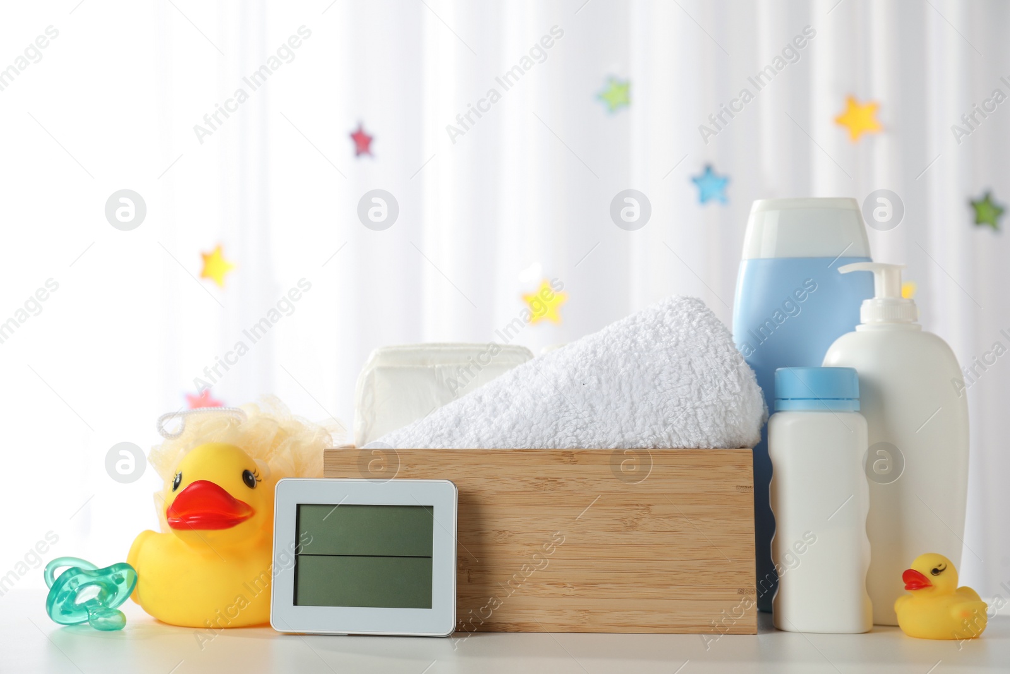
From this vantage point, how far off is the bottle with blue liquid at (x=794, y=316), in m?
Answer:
It's about 0.652 m away.
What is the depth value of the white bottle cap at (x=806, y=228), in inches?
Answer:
Maybe 26.0 in.
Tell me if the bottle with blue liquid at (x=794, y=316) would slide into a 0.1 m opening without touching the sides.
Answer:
yes
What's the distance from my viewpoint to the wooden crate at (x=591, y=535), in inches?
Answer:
Close to 22.8 in.
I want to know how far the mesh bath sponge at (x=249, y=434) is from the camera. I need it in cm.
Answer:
I'd estimate 64.4 cm.
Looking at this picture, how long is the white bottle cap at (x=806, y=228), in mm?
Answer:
About 73 mm, I think.
